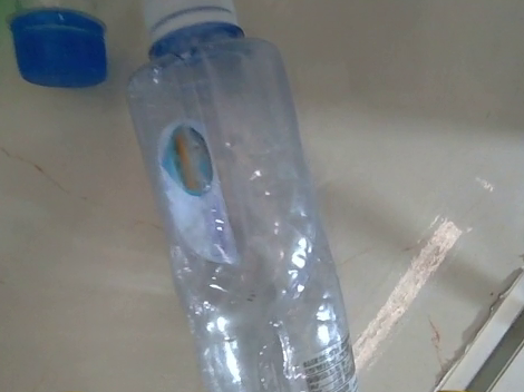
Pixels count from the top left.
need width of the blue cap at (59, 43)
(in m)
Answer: That'd be about 0.029 meters.
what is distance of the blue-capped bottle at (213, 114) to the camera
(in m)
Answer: Roughly 0.138 meters.
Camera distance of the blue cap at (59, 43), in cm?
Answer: That's 14.5 centimeters.
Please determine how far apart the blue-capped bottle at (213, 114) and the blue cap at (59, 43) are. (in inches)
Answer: approx 2.3 inches
